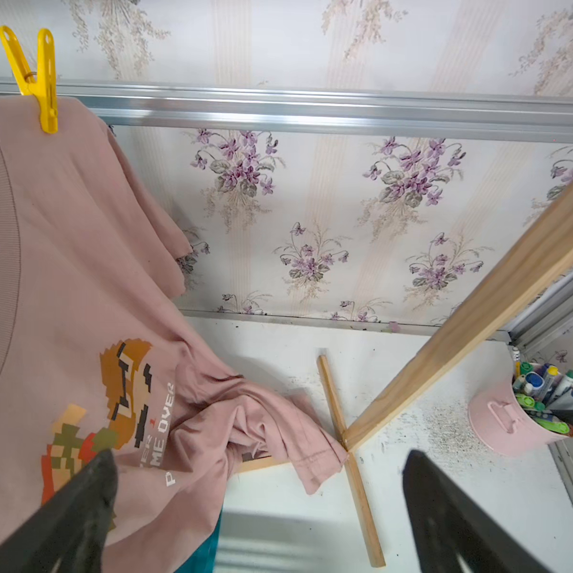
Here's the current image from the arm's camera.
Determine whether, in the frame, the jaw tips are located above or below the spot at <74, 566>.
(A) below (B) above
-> (B)
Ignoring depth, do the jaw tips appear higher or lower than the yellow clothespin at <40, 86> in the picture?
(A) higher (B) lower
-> (B)
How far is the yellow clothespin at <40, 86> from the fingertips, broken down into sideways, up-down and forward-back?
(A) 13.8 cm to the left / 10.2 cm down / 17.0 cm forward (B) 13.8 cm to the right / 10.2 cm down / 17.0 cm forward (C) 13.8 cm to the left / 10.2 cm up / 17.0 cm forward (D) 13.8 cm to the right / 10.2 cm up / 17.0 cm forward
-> (C)
